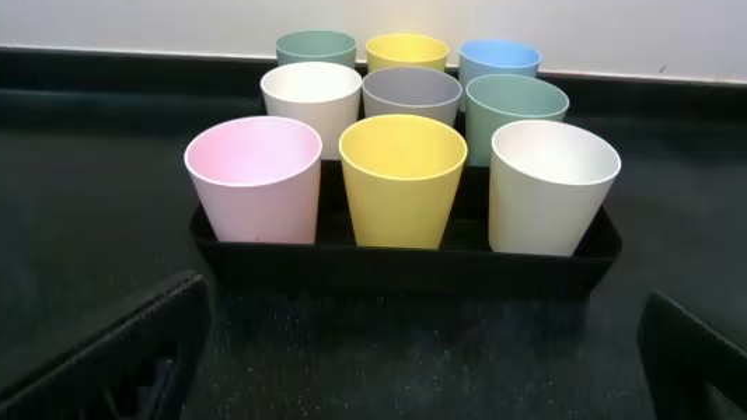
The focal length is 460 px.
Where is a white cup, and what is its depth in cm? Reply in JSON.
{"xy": [555, 161], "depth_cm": 33.1}
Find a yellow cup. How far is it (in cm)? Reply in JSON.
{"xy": [405, 209], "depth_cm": 26.0}
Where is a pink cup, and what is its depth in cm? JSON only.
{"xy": [252, 156], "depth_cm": 30.0}
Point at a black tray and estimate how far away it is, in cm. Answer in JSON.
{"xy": [331, 265], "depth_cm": 27.9}
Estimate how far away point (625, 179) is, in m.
0.440
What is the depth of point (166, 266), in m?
0.312
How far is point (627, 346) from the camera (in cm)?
28.1
